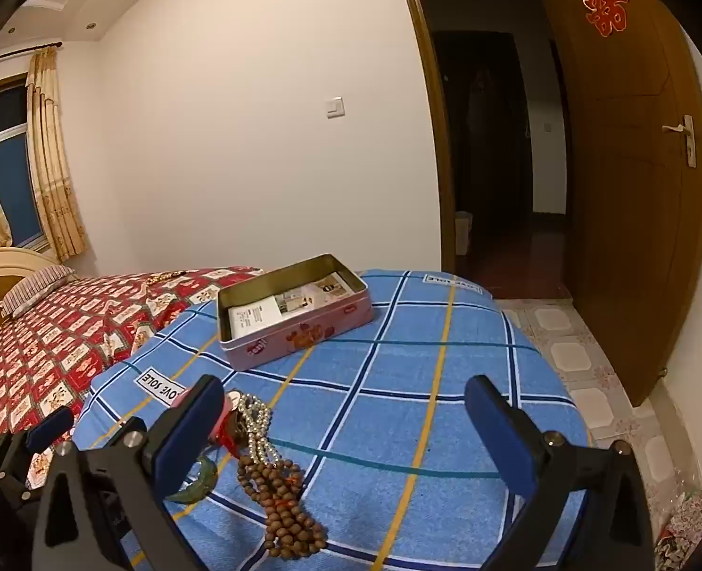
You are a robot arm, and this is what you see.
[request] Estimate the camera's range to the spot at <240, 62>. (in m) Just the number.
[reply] 1.12
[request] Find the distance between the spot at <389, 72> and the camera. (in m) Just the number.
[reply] 1.04
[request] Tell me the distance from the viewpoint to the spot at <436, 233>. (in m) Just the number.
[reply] 1.36
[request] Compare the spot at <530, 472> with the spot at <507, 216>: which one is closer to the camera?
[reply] spot at <530, 472>
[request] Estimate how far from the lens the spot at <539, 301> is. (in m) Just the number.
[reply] 1.39
